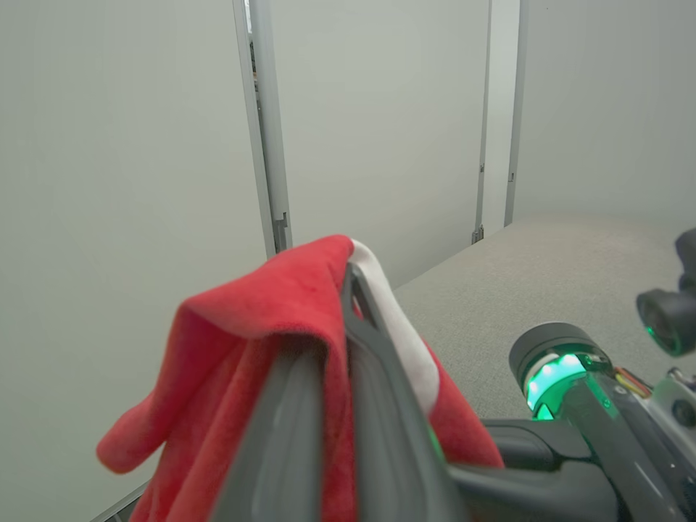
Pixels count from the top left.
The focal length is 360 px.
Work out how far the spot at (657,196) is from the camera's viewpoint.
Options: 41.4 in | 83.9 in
41.4 in
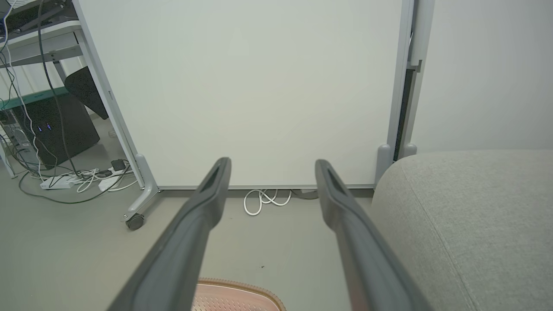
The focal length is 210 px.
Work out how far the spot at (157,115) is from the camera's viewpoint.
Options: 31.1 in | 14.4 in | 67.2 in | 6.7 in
31.1 in
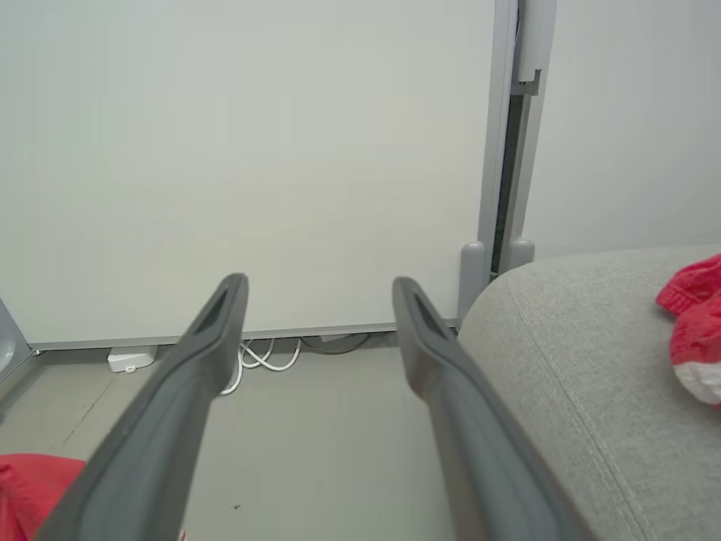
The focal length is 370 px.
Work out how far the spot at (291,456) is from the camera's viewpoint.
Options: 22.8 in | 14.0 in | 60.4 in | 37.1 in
22.8 in
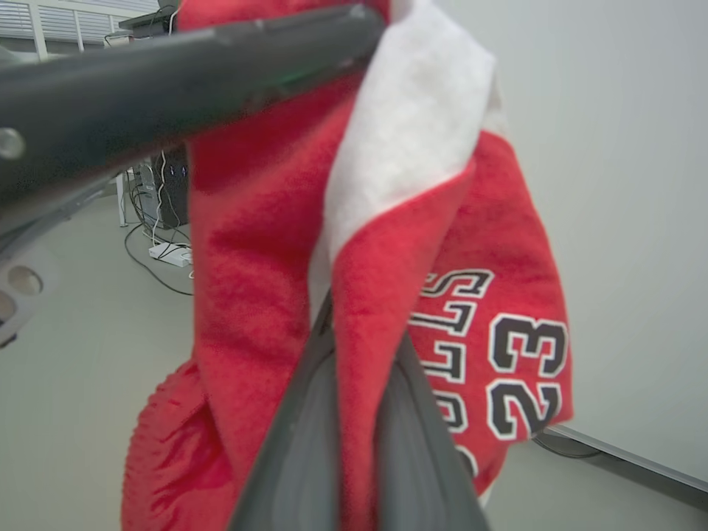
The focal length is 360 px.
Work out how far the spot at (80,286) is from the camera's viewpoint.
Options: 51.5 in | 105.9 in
51.5 in
